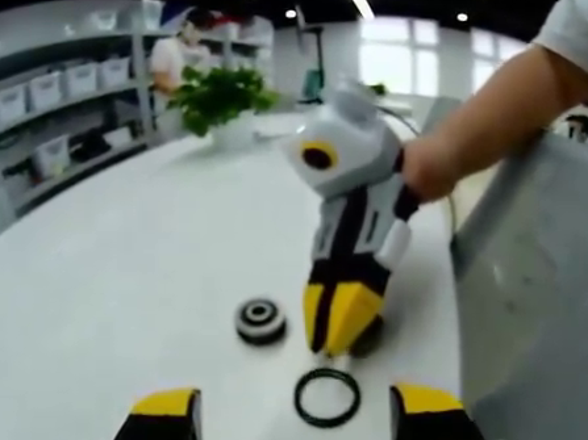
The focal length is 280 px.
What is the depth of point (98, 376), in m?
0.186
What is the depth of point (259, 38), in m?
3.243
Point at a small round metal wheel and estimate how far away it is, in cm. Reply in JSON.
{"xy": [259, 318], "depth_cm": 21.6}
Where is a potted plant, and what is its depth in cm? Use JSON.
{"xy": [219, 101], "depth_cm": 70.6}
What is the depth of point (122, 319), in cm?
24.5
